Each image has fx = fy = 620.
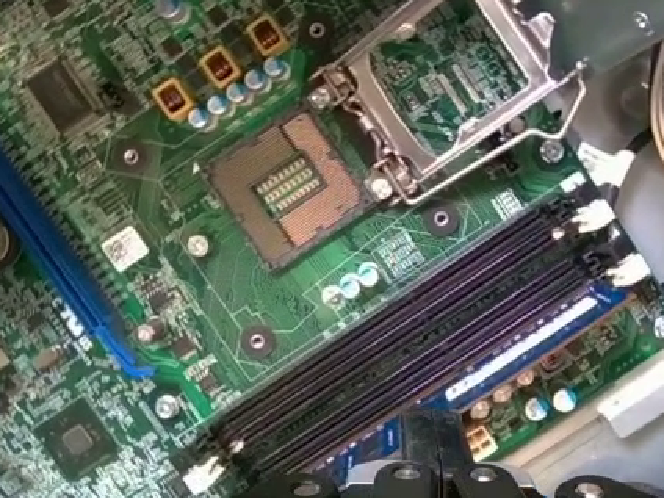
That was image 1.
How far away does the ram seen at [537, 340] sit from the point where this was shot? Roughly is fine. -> Around 18 cm.
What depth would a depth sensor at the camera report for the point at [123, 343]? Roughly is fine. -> Around 21 cm.
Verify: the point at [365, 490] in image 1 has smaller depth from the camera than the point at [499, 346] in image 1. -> Yes.
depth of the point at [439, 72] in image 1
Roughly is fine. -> Around 20 cm.
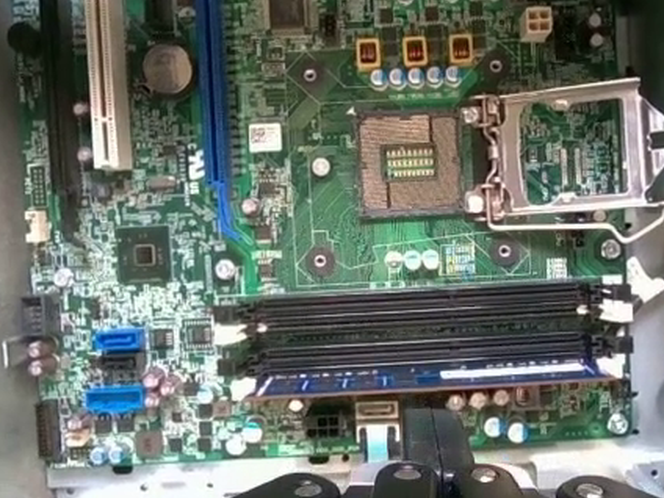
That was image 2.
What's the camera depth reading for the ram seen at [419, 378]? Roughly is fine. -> Around 24 cm.
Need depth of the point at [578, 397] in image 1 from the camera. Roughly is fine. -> Around 21 cm.
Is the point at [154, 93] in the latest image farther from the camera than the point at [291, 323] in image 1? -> Yes.
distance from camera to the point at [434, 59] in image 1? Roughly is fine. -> Around 20 cm.
